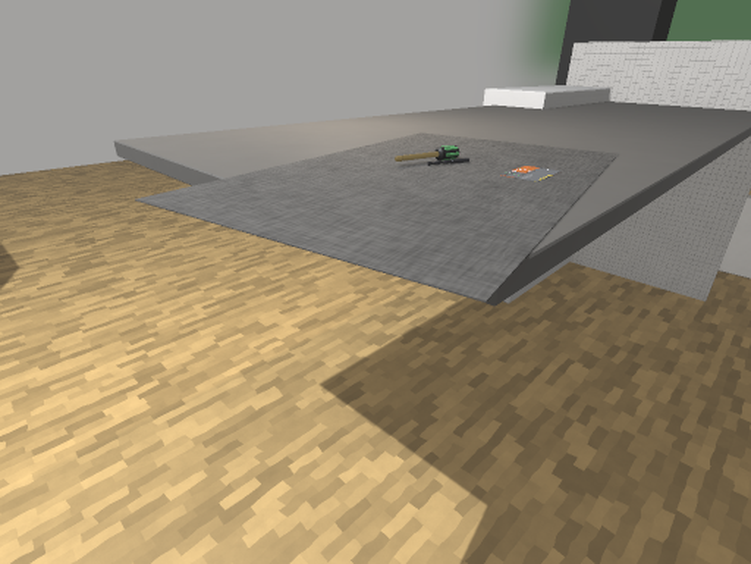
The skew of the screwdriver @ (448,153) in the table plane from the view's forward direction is 55 deg.
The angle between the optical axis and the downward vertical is 64 deg.
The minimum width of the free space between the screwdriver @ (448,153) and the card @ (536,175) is 9.6 centimetres.
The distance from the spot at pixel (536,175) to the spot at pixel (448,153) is 14.2 centimetres.
